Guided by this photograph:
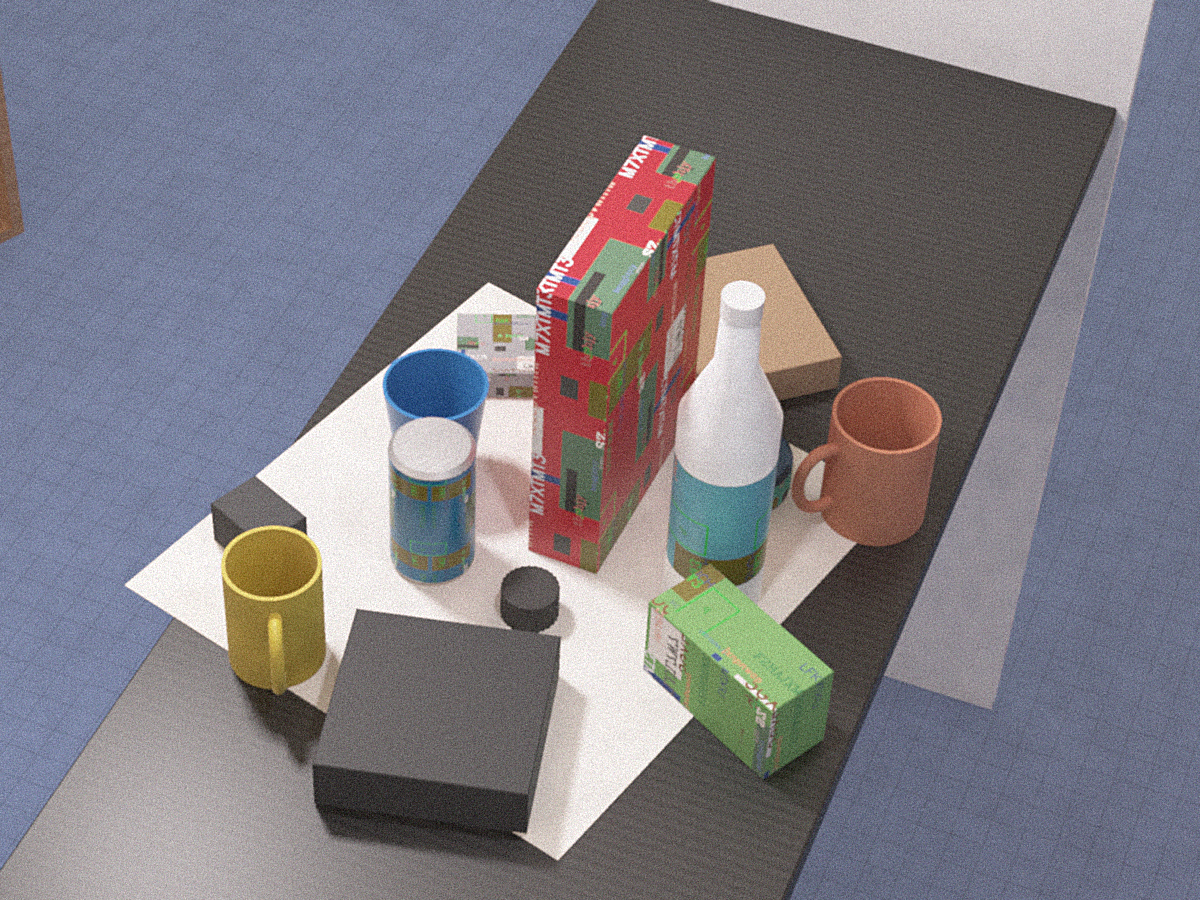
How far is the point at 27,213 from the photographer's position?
3689mm

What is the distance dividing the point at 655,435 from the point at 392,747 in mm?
364

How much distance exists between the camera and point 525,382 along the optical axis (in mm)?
2183

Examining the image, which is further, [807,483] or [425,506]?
[807,483]

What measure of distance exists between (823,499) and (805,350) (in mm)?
164

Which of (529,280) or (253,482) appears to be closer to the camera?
(253,482)

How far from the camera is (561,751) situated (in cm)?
193.6

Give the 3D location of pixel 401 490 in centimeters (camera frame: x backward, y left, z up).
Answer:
(-198.0, 14.8, -3.0)

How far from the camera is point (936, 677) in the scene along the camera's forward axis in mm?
3130

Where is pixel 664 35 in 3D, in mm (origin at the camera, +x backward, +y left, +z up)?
(-2559, -62, 398)

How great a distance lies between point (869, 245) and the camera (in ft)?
7.72

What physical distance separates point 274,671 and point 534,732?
0.19m

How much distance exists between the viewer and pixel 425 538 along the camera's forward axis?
200.5 cm

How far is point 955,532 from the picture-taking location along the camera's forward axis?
116.51 inches

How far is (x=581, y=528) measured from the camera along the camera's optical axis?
2031 mm

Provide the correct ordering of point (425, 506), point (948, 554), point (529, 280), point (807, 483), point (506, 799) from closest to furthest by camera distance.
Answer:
point (506, 799) → point (425, 506) → point (807, 483) → point (529, 280) → point (948, 554)

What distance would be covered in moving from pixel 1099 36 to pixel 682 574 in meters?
0.77

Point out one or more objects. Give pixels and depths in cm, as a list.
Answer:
- box (438, 721): 189.3 cm
- mug (274, 626): 189.6 cm
